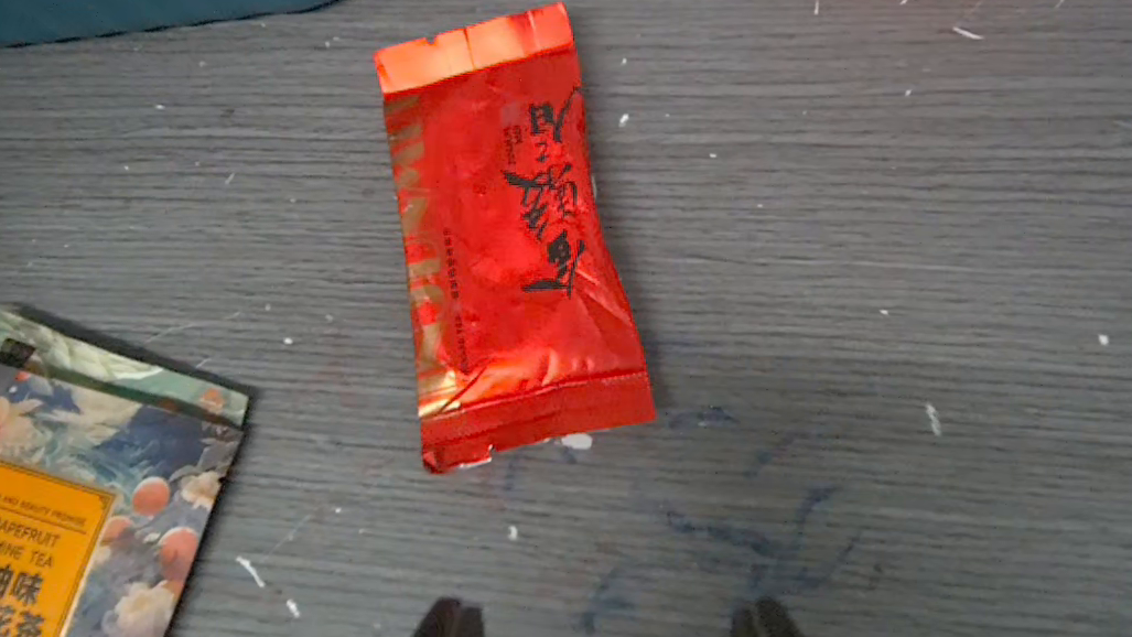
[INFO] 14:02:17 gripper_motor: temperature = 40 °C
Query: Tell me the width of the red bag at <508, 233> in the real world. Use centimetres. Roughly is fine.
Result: The real width of the red bag at <508, 233> is roughly 5 cm.
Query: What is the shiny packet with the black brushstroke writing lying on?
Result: It is lying on a gray surface with a wood-grain look.
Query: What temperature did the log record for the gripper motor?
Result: 40 °C
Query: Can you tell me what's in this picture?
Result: A shiny red packet with black calligraphy lies on a gray wood-grain surface, with part of a floral tea packet at the left and a bit of teal material in the top left corner.
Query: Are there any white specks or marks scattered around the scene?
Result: Yes, there are small white specks and marks scattered around.
